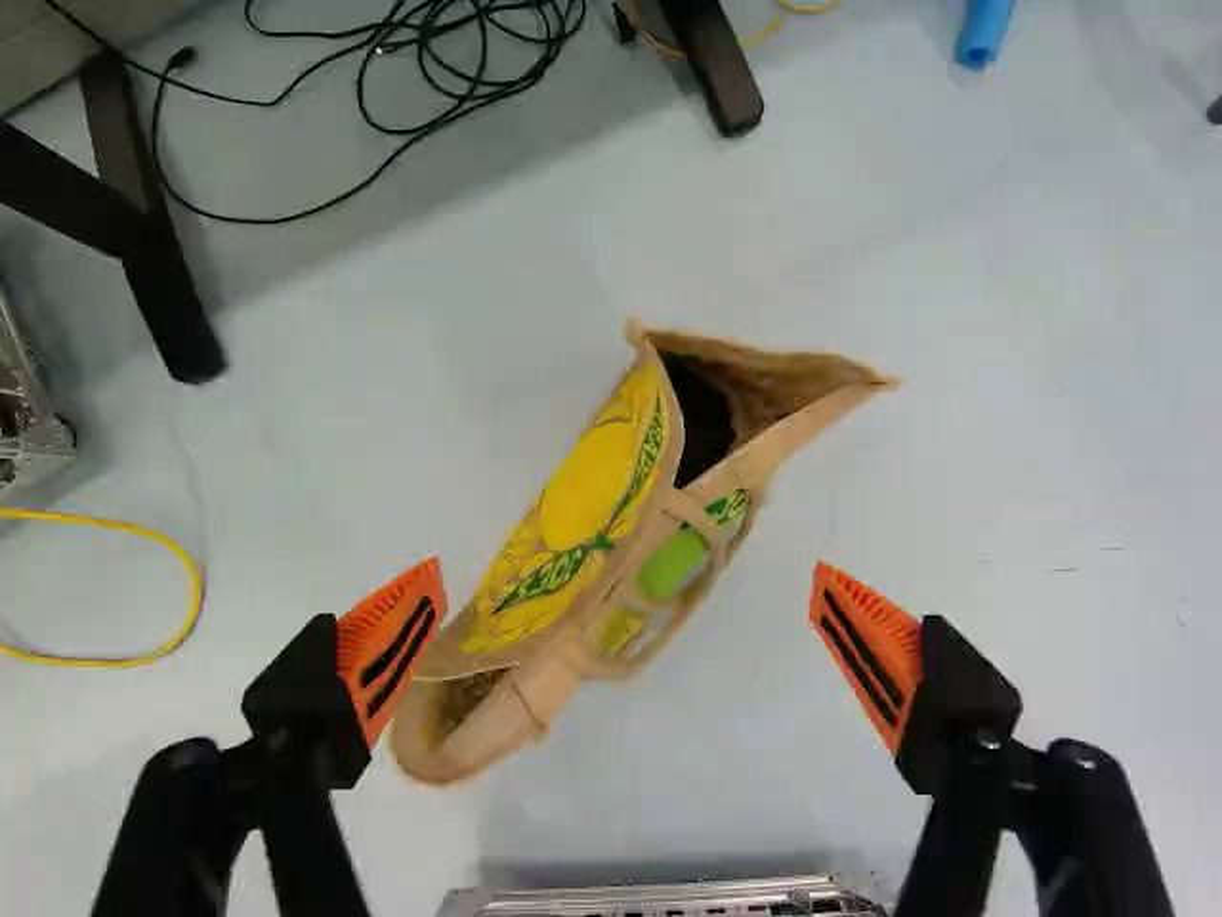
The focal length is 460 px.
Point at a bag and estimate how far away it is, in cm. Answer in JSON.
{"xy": [631, 533], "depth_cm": 36.9}
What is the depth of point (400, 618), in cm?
14.2
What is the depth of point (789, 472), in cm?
65.5
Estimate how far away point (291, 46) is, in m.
0.691
